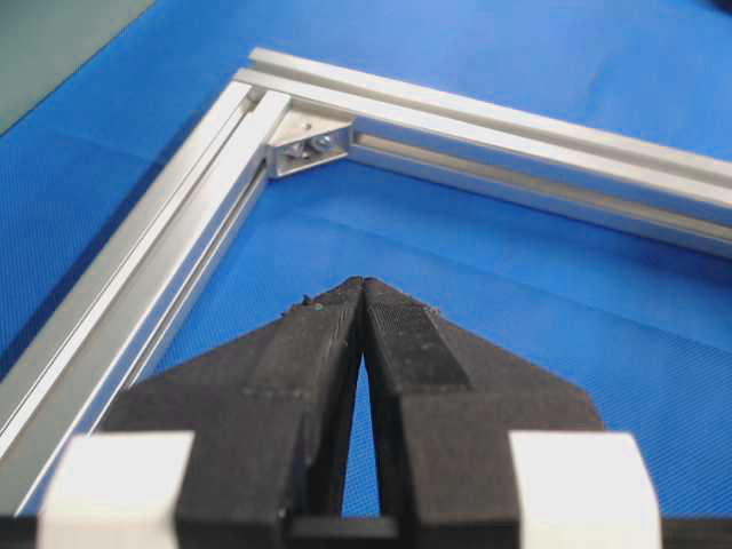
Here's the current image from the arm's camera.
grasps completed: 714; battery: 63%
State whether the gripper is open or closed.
Closed

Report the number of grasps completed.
714 grasps

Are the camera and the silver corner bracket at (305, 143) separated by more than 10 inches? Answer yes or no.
yes

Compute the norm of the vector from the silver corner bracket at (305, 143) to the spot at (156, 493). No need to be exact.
11 inches

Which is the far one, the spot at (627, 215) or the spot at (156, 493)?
the spot at (627, 215)

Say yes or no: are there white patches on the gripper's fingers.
Yes, there is a white patch on each finger.

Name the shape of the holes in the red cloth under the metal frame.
The cloth is blue, with no visible holes

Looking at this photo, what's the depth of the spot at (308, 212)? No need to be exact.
13 inches

